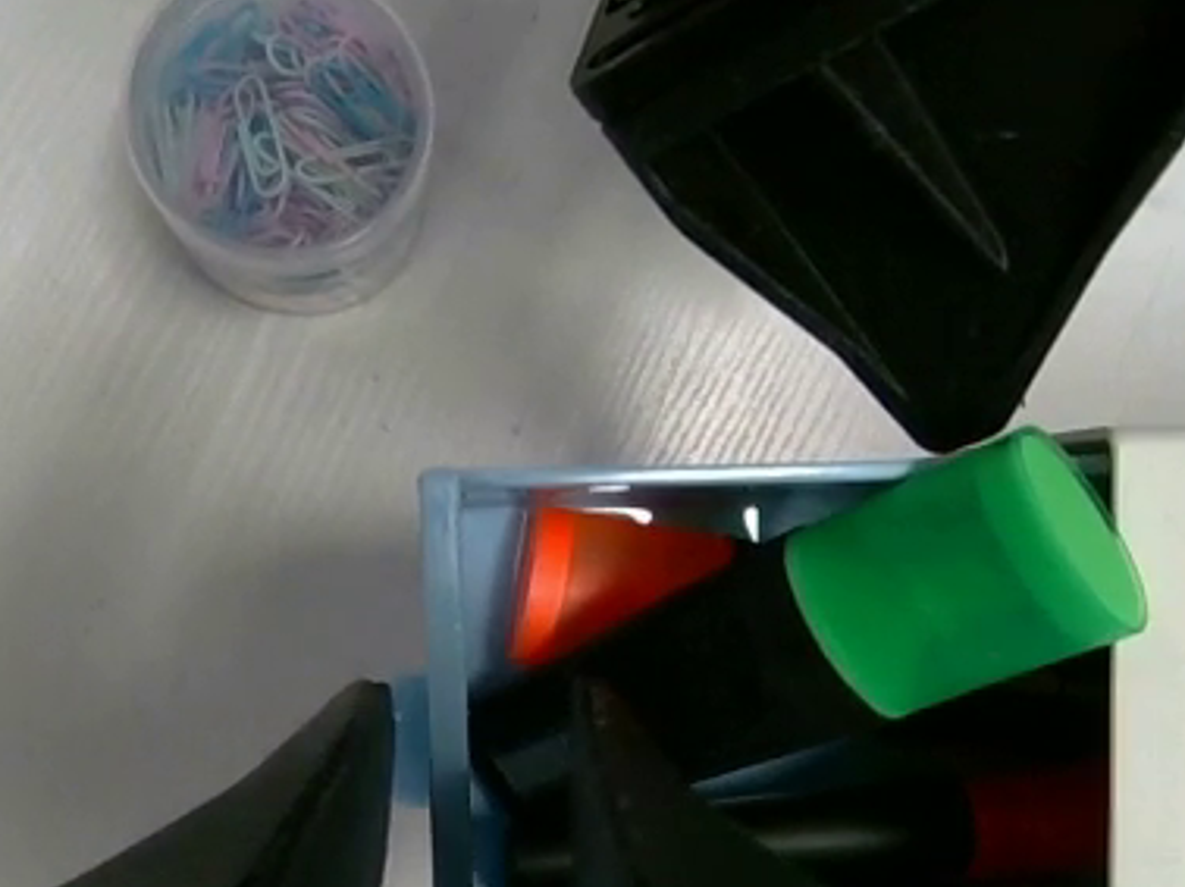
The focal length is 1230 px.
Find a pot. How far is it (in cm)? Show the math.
Position in the image: (280, 130)
Opposite edges: (126, 137), (434, 137)
Span in pixels = 434 - 126 = 308 px
Actual span ≈ 5.9 cm
Depth = focal length × actual span / span in pixels = 1230 × 5.9 / 308 = 23.6 cm
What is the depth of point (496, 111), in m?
0.289
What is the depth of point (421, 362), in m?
0.289
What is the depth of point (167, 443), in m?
0.283
